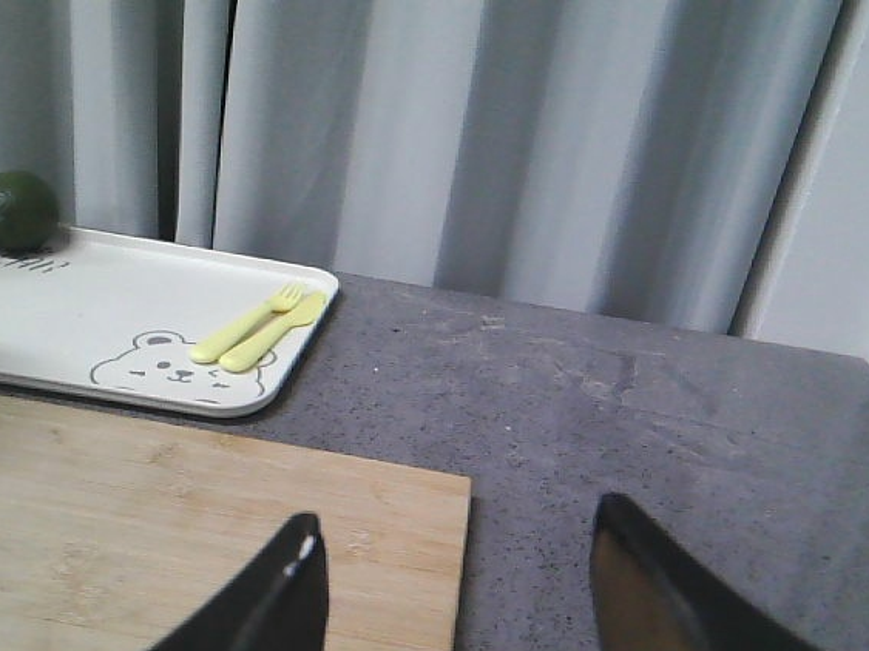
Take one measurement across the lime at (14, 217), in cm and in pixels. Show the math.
True size ≈ 7.1 cm
Edges: (14, 172), (14, 255)
Size in the image = 255 - 172 = 83 px
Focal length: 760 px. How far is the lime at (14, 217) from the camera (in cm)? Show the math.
Depth = focal length * true size / size in the image = 760 * 7.1 / 83 = 65.0 cm
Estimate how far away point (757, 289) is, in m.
0.747
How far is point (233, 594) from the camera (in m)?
0.088
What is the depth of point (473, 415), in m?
0.546
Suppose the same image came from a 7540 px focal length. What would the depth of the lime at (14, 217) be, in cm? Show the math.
Depth = focal length * true size / size in the image = 7540 * 7.1 / 83 = 645.0 cm
